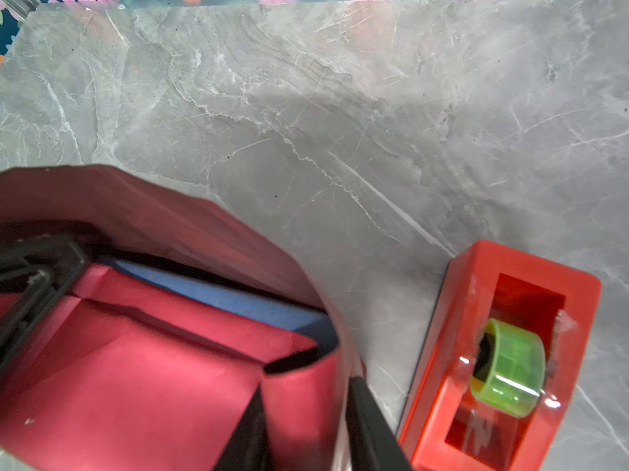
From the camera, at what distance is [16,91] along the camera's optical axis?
0.403 meters

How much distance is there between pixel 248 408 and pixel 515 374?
0.403 ft

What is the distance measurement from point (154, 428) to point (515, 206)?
257mm

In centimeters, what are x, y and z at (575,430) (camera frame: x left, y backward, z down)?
(-16.3, -17.8, 11.4)

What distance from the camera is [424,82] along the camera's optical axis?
0.262 metres

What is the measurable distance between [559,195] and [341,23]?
10.18 inches

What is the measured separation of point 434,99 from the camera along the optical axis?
255 mm

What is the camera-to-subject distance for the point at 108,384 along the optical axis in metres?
0.107

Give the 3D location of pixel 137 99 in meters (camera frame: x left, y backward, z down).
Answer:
(0.220, -0.342, -0.159)

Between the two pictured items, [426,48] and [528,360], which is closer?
[528,360]

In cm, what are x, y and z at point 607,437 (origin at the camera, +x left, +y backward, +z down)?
(-17.8, -17.5, 11.6)

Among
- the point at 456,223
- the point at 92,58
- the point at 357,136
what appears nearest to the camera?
the point at 456,223

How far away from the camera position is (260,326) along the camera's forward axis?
10.8 centimetres

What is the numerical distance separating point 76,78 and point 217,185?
0.294 metres

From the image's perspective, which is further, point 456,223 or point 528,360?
point 456,223

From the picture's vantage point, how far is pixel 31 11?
0.451 meters

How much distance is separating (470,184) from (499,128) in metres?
0.054

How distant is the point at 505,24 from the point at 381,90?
0.409ft

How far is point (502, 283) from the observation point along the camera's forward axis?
155 millimetres

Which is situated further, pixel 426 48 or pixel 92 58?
pixel 92 58

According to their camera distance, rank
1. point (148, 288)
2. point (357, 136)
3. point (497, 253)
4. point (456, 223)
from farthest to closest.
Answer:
1. point (357, 136)
2. point (456, 223)
3. point (497, 253)
4. point (148, 288)

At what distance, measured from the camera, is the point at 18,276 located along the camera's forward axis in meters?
0.107

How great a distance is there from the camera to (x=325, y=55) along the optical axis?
11.59 inches
